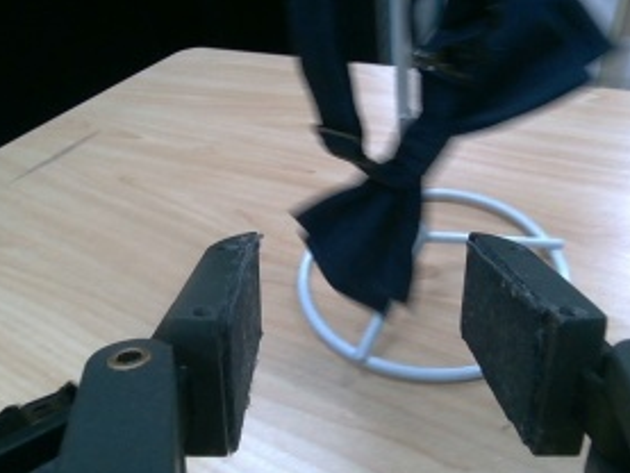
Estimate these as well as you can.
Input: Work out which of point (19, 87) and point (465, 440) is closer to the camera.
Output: Point (465, 440).
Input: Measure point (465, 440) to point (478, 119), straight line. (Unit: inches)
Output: Approx. 5.0 inches.
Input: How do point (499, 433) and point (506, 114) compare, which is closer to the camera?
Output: Point (506, 114).
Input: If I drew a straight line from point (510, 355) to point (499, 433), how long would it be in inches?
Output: Approx. 5.0 inches.
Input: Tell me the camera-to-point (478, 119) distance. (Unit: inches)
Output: Approx. 4.8 inches.
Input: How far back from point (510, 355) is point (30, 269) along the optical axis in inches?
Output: Approx. 9.0 inches.
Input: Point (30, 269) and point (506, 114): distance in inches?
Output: Approx. 11.7 inches.
